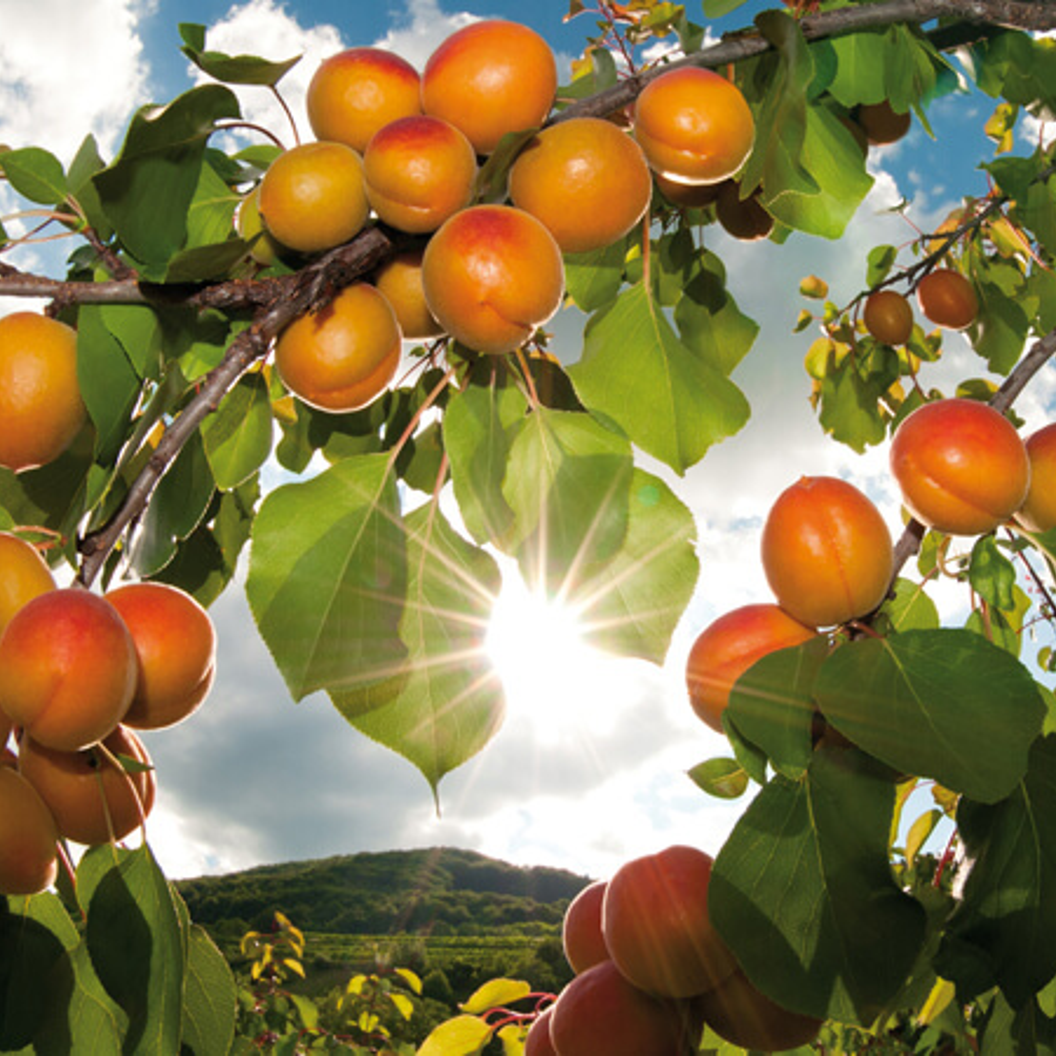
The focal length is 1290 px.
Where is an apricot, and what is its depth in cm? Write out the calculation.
Position in the image: (66, 669)
Endpoints: (62, 749), (71, 587)
Size in the image = sqrt((71 - 62)**2 + (749 - 587)**2) = 162 px
Actual size ~ 4.1 cm
Depth = focal length * actual size / size in the image = 1290 * 4.1 / 162 = 32.6 cm
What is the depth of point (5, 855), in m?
0.36
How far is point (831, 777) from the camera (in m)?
0.36
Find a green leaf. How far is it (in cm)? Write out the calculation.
Position in the image: (435, 655)
Endpoints: (432, 792), (435, 503)
Size in the image = sqrt((435 - 432)**2 + (792 - 503)**2) = 289 px
Actual size ~ 9.1 cm
Depth = focal length * actual size / size in the image = 1290 * 9.1 / 289 = 40.6 cm
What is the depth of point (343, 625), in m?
0.39
